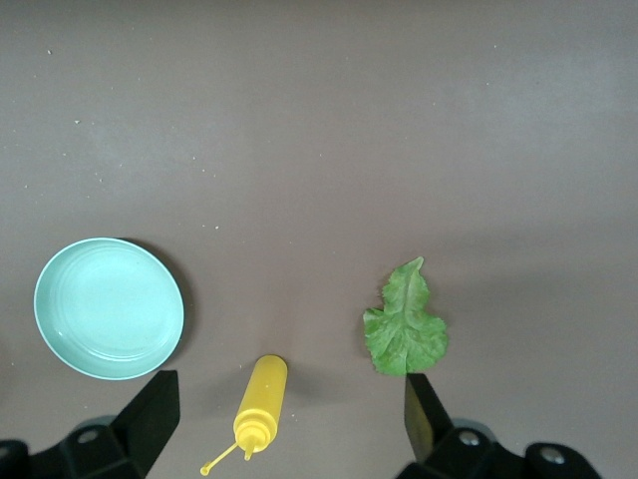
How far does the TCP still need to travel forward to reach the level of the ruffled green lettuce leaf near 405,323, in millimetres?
About 358 millimetres, forward only.
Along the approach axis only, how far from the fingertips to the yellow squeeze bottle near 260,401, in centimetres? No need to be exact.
Roughly 25 centimetres.
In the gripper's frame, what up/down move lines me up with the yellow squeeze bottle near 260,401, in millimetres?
It's 151 millimetres down.
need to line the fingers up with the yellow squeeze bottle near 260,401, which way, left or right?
Left, as far as I can tell.
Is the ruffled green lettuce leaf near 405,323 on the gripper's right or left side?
Right!
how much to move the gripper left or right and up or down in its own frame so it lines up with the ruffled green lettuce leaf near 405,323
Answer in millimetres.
Move 130 millimetres right and 96 millimetres down.
